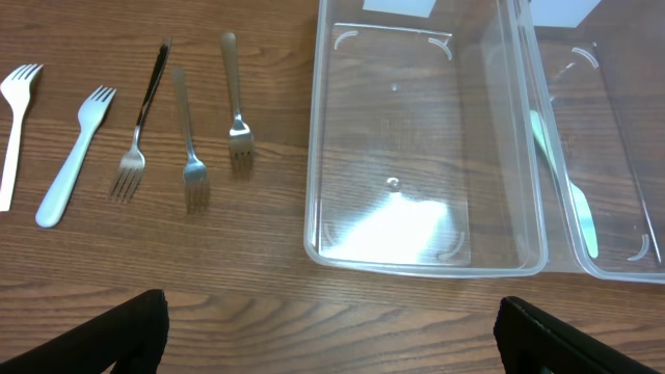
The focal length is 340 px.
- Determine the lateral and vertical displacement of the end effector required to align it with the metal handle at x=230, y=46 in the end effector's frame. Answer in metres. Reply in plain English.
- To line the gripper up with the metal handle at x=230, y=46 in its own frame, it should move 0.123 metres left and 0.048 metres up.
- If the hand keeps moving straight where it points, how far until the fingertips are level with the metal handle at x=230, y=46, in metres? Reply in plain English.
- The remaining forward travel before the fingers are even with the metal handle at x=230, y=46 is 0.360 metres.
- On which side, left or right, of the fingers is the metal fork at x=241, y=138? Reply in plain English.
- In this image, the metal fork at x=241, y=138 sits on the gripper's left.
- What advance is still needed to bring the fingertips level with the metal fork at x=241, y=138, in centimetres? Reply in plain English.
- The along-axis distance from the fingertips to the metal fork at x=241, y=138 works out to 27.6 centimetres.
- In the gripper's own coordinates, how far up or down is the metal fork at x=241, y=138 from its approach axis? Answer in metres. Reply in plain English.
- The gripper's vertical error to the metal fork at x=241, y=138, expressed in its own frame, is 0.039 metres down.
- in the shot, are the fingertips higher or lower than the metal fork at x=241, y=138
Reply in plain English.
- The fingertips are lower in the shot.
